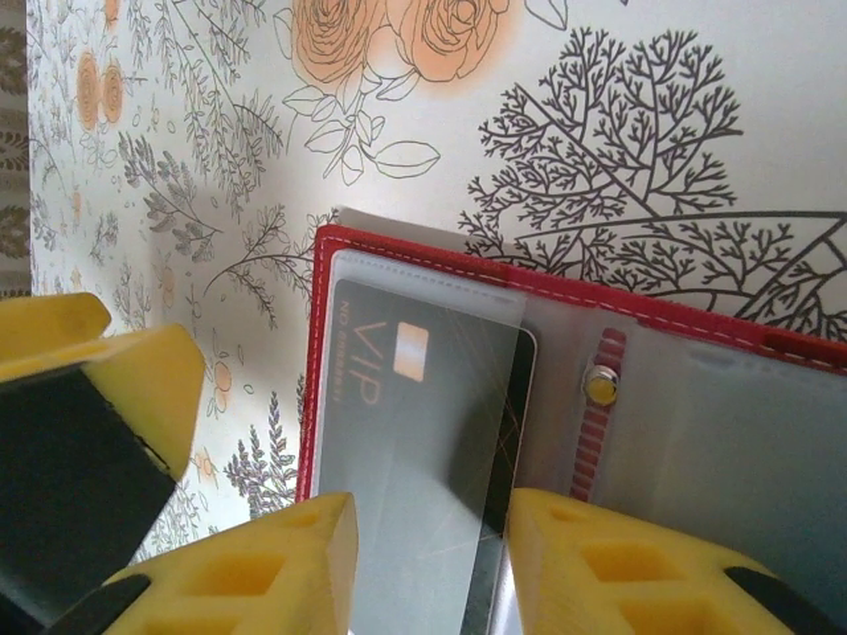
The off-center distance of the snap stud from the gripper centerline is 2.8 cm to the right.
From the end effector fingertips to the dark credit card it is 3.0 cm.
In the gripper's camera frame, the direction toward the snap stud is up.
